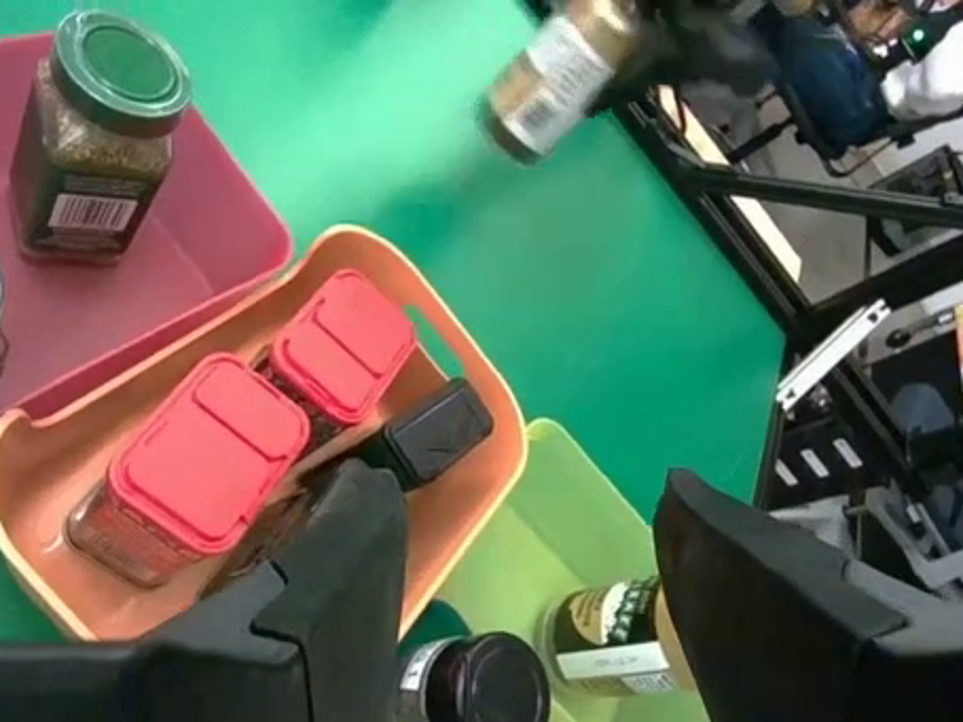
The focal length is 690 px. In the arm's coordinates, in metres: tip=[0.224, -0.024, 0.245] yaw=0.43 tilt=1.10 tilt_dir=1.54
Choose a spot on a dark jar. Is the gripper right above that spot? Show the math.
Dark jar: at (108, 98)
Spot straight below the gripper: (93, 689)
Gap right in the image ≈ -0.074 m (measured parallel to the ground, though from here the point appears right of the landing spot)
Gap up in the image ≈ 0.163 m
Image right, in the arm's axes = (cos(yaw), sin(yaw)) = (cos(0.43), sin(0.43)) = (0.909, 0.417)
Image up, in the arm's axes = (-sin(yaw), cos(yaw)) = (-0.417, 0.909)
Move = gap right * image right + gap up * image up = -0.074 * (0.909, 0.417) + 0.163 * (-0.417, 0.909) = (-0.135, 0.117) m
New position = tip + move = (0.224, -0.024) + (-0.135, 0.117) = (0.089, 0.093) m
Length of the move = sqrt((-0.135)^2 + 0.117^2) = 0.179 m
Lined up (within 0.02 m)? 0.179 >= 0.02, so no
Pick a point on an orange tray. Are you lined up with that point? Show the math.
Orange tray: at (43, 456)
Spot straight below the gripper: (93, 689)
Gap right in the image ≈ -0.046 m
Gap up in the image ≈ 0.071 m
Image right, in the arm's axes = (cos(yaw), sin(yaw)) = (cos(0.43), sin(0.43)) = (0.909, 0.417)
Image up, in the arm's axes = (-sin(yaw), cos(yaw)) = (-0.417, 0.909)
Move = gap right * image right + gap up * image up = -0.046 * (0.909, 0.417) + 0.071 * (-0.417, 0.909) = (-0.071, 0.045) m
New position = tip + move = (0.224, -0.024) + (-0.071, 0.045) = (0.153, 0.021) m
Length of the move = sqrt((-0.071)^2 + 0.045^2) = 0.084 m
Lined up (within 0.02 m)? 0.084 >= 0.02, so no
